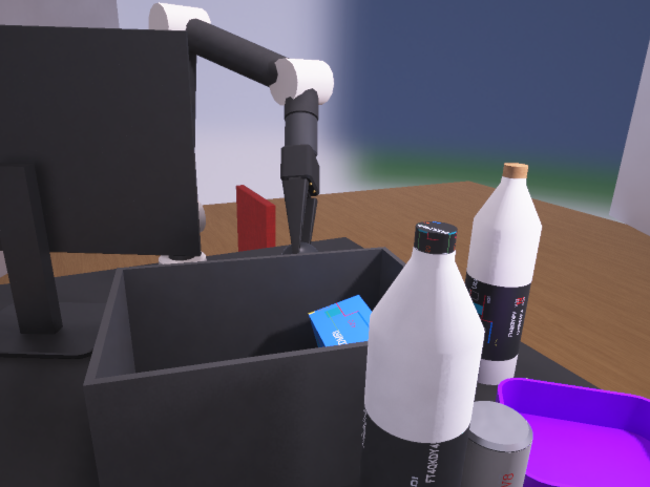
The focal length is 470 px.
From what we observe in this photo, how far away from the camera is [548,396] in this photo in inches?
23.79

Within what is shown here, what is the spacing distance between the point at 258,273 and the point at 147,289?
0.149 metres

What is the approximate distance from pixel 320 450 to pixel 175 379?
0.172 m

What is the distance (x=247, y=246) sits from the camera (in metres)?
2.455

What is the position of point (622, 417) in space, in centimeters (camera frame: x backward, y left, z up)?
(-59.0, -37.2, -21.8)

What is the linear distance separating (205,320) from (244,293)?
0.066m

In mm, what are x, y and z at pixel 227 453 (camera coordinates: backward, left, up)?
(-448, 92, -199)

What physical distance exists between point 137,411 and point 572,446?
49.5 cm

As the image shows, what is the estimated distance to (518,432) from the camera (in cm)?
41.4

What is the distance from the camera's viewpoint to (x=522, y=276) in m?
0.630

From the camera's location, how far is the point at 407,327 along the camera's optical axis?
0.337m

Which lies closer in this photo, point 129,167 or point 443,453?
point 443,453

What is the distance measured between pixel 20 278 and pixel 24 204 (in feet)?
0.401

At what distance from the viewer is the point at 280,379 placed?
43.9 cm

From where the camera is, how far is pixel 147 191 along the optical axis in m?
0.712

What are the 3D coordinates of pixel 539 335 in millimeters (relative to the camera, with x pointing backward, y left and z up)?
(-2596, -1178, -506)

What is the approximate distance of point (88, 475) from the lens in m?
0.511

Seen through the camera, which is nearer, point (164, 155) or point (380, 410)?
point (380, 410)

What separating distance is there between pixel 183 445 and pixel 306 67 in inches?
23.63

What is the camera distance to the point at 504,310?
2.109 feet
